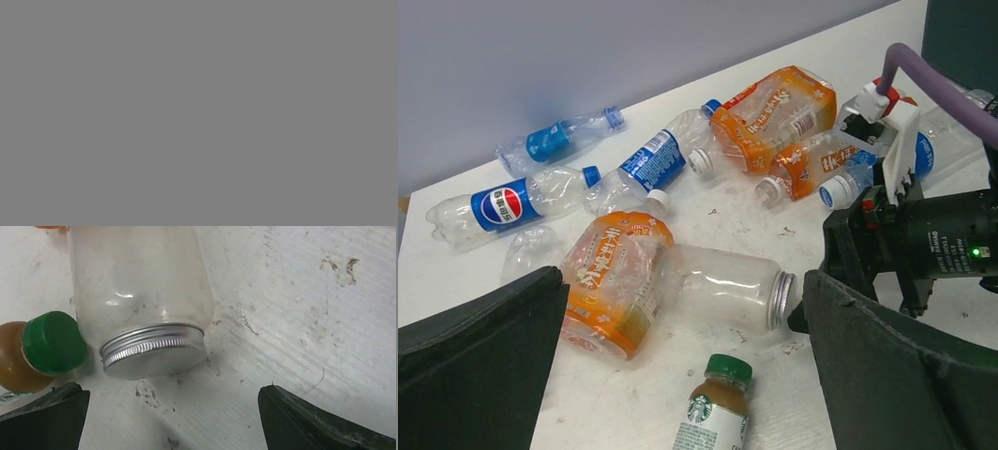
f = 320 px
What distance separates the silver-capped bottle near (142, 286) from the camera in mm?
148 mm
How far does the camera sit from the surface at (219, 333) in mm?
190 mm
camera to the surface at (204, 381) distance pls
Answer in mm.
186 mm
